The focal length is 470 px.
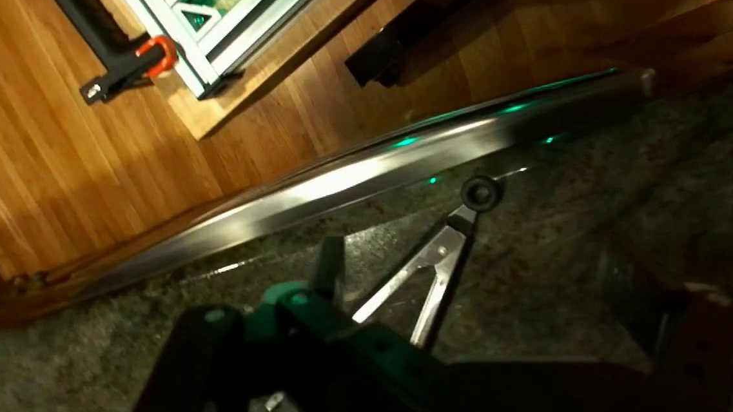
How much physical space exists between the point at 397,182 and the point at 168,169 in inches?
55.72

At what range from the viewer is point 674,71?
285 mm

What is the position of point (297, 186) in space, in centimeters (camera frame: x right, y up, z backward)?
(-5.7, 1.6, -39.3)

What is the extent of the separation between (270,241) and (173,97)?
0.875 feet

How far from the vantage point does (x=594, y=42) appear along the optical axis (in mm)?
1050

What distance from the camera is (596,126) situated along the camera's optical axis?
268 mm

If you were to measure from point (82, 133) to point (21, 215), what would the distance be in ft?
1.700

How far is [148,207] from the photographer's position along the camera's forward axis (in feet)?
5.453

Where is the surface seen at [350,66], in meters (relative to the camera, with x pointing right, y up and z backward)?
(-0.039, 0.341, -1.160)

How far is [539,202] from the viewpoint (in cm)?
28.7

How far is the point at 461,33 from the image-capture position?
113.4 cm

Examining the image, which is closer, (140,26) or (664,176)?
(664,176)

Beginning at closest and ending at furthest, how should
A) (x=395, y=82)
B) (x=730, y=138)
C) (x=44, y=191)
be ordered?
(x=730, y=138) → (x=395, y=82) → (x=44, y=191)

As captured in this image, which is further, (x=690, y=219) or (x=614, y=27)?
(x=614, y=27)

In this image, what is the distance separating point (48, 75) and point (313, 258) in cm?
169.3

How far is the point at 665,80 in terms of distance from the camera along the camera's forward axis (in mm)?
287

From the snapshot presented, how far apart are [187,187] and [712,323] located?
1.618 m

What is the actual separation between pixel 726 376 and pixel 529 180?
211 mm

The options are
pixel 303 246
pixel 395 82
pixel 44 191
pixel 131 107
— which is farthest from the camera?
pixel 44 191

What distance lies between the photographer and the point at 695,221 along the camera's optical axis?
26.2cm

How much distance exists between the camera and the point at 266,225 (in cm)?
39.5

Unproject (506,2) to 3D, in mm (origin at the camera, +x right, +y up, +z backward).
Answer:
(322, 469, -1080)

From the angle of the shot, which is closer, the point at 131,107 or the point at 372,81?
the point at 372,81
